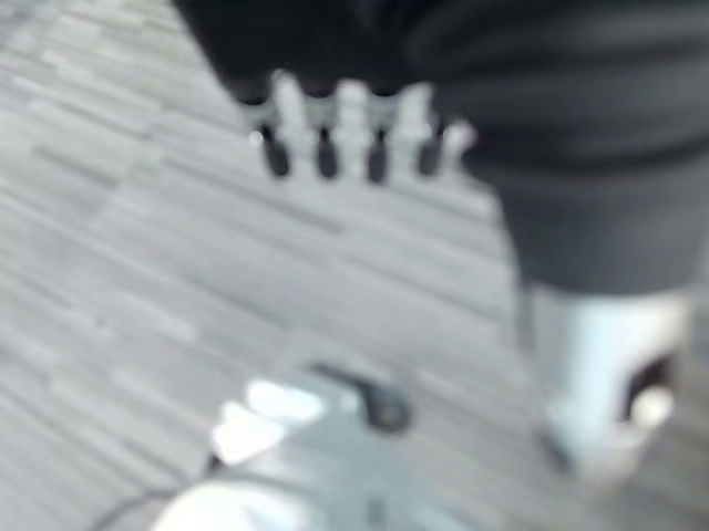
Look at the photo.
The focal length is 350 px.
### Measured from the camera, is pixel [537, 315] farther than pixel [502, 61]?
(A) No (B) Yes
B

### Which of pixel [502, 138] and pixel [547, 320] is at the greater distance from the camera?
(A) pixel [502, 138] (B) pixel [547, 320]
B

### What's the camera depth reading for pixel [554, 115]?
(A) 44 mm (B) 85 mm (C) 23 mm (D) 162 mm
B

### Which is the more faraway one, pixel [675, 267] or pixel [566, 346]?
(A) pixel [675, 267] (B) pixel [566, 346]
B

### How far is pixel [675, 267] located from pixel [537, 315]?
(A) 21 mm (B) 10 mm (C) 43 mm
C

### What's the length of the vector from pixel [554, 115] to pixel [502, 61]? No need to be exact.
22 mm

